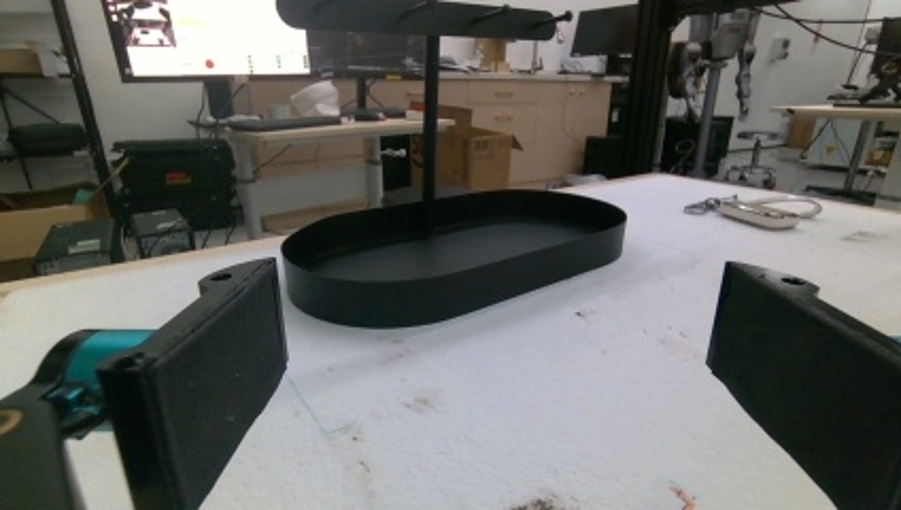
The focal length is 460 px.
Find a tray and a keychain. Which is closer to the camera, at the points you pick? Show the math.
Tray: pixel (383, 270), depth ~ 35.6 cm
Keychain: pixel (749, 211), depth ~ 49.8 cm
Comparison: 35.6 < 49.8
Closer: tray
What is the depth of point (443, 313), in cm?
28.1
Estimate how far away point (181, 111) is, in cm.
260.7
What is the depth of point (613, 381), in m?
0.226
